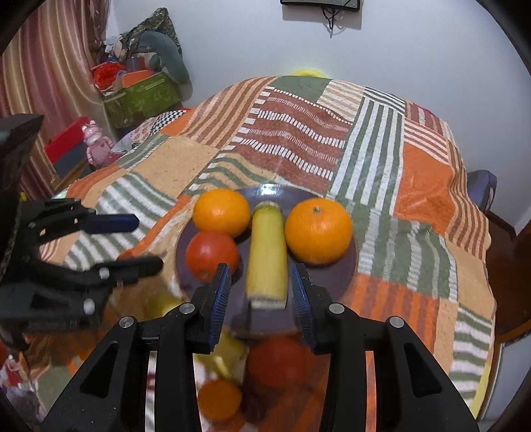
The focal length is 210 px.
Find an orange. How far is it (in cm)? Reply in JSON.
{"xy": [318, 228], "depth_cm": 17.5}
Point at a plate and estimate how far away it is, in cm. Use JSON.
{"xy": [246, 321], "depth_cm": 16.4}
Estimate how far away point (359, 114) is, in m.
0.35
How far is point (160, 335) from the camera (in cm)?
6.0
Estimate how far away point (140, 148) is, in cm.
36.1
